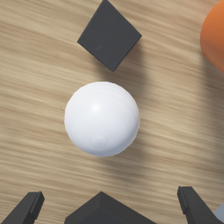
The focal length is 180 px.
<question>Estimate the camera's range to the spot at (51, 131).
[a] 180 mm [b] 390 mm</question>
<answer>a</answer>
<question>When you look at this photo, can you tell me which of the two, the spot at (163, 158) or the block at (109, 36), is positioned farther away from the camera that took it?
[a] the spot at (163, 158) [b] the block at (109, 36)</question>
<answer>a</answer>
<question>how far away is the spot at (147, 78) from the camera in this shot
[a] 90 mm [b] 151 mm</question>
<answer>b</answer>
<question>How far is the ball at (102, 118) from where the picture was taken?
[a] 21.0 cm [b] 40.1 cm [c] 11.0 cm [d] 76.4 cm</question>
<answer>c</answer>
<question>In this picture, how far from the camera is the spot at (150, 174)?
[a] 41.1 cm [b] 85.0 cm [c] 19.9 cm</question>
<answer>c</answer>
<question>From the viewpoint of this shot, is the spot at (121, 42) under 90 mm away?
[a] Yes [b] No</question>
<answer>b</answer>
